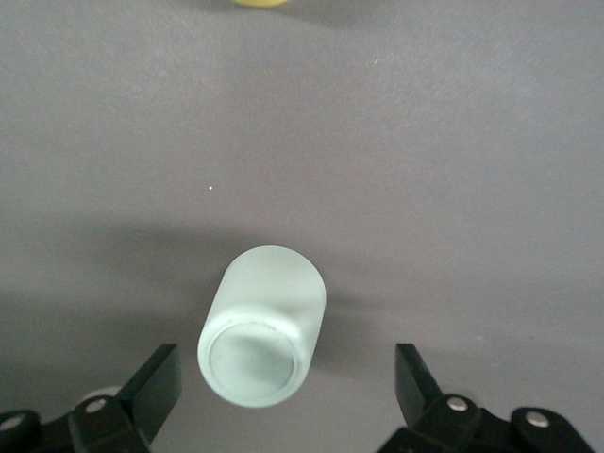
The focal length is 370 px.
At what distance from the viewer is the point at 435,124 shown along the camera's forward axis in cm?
23.9

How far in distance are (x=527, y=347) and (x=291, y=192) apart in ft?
0.68

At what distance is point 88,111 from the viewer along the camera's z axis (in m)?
0.24

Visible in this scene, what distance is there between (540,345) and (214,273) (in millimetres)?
243

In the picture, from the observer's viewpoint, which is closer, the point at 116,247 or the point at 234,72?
the point at 234,72

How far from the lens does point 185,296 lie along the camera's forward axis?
0.27m

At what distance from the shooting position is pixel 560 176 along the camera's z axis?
0.24m

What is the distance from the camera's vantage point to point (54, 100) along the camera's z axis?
243 mm

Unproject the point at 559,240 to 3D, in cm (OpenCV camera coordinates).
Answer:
(17.7, 0.9, 25.1)

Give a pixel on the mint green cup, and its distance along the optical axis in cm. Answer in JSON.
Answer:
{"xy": [264, 325], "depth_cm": 16.2}

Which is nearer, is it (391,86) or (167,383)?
(167,383)

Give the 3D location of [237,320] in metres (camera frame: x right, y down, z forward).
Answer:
(-0.030, 0.042, 0.164)

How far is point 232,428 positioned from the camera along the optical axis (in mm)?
284

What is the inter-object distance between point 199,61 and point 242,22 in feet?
0.12

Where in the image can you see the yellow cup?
(260, 3)

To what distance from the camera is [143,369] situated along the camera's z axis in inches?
4.99

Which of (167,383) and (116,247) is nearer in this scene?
(167,383)

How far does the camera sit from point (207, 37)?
234 mm

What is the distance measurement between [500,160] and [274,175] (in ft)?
0.50
